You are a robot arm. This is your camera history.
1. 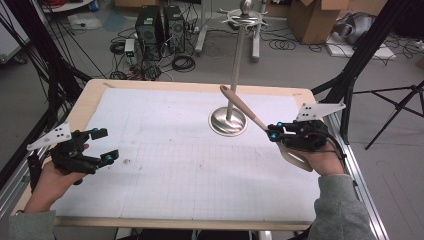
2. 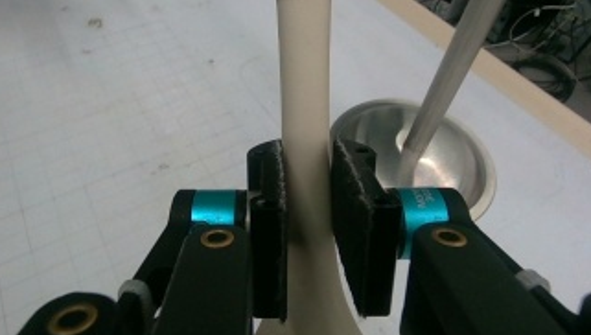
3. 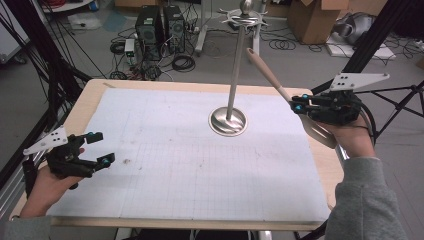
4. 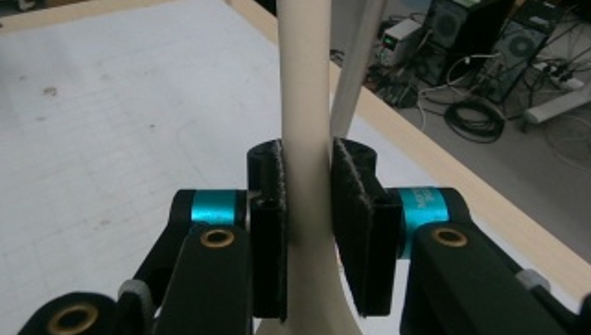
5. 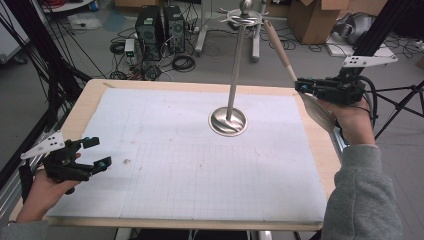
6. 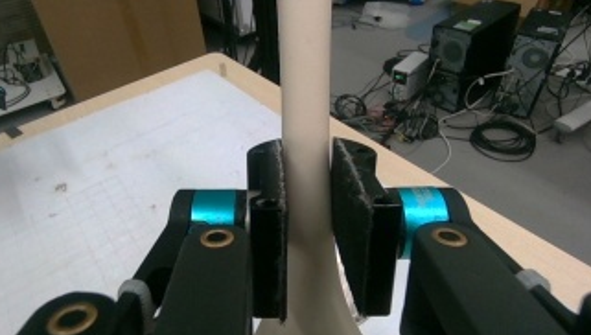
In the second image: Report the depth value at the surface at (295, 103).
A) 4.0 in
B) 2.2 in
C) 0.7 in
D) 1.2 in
A
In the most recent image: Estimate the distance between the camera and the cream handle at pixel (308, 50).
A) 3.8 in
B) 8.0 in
A
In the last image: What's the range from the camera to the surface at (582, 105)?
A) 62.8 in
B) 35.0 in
A
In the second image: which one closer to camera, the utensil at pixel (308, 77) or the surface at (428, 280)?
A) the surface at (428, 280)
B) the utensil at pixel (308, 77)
A
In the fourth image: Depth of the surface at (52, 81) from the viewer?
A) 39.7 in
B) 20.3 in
B
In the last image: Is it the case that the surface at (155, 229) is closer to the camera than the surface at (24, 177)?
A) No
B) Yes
B
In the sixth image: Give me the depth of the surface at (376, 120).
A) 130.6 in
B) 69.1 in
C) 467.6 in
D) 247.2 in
B
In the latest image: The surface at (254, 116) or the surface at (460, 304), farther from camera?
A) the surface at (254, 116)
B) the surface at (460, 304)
A
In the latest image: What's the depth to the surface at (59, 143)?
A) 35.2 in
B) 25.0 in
B
